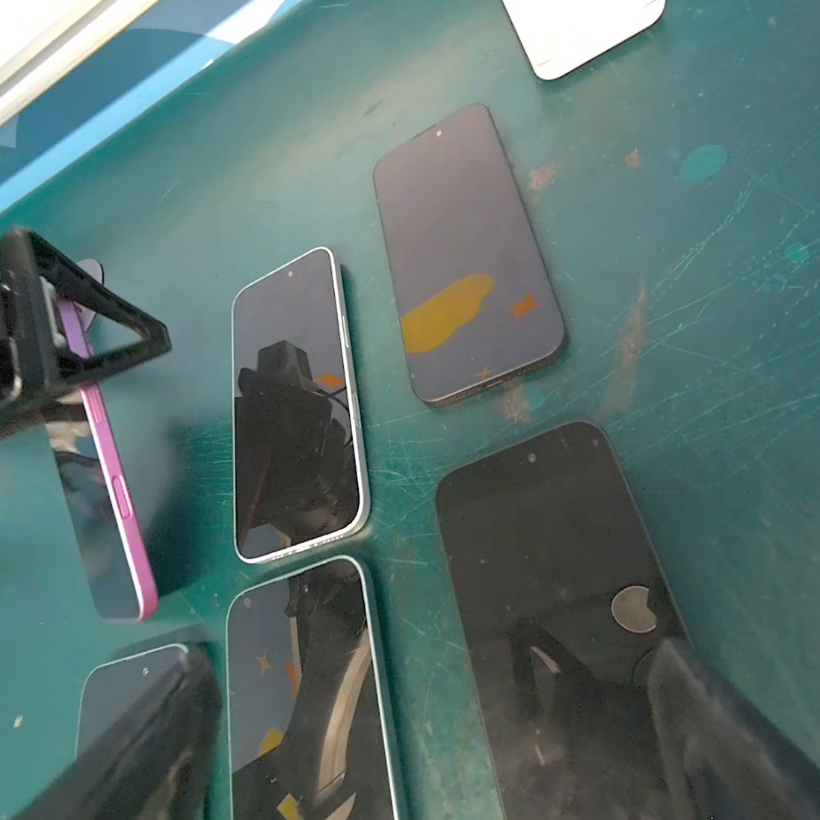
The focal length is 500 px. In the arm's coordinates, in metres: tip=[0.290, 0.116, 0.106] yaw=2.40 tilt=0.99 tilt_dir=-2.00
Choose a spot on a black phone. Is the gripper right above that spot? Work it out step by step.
Black phone: at (549, 593)
Going straight down, the gripper lands at: (533, 659)
Gap right in the picture ≈ 0.007 m
Gap up in the picture ≈ 0.019 m
Picture right, in the arm's axes = (cos(yaw), sin(yaw)) = (cos(2.40), sin(2.40)) = (-0.737, 0.675)
Picture up, in the arm's axes = (-sin(yaw), cos(yaw)) = (-0.675, -0.737)
Move = gap right × picture right + gap up × picture up = 0.007 × (-0.737, 0.675) + 0.019 × (-0.675, -0.737) = (-0.018, -0.009) m
Target = tip + move = (0.290, 0.116) + (-0.018, -0.009) = (0.272, 0.107) m
Distance to move = √((-0.018)² + (-0.009)²) = 0.02012 m
Lined up (within 0.02 m)? 0.02012 ≥ 0.02, so no
